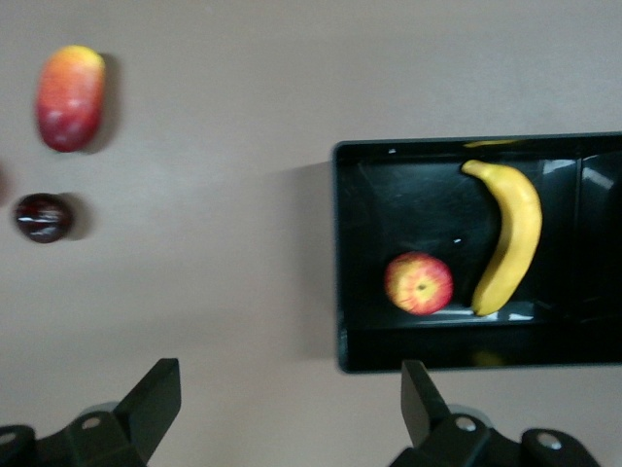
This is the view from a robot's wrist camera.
Prompt: Suppose a light puff of air blows the banana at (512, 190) slightly toward the camera's right. Do the banana and the apple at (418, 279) end up closer together or further apart?
(A) closer together
(B) further apart
Response: B

Prompt: Suppose a straight sweep across the picture passes the apple and then the banana. Does it end on the right or left side?
(A) left
(B) right
Response: B

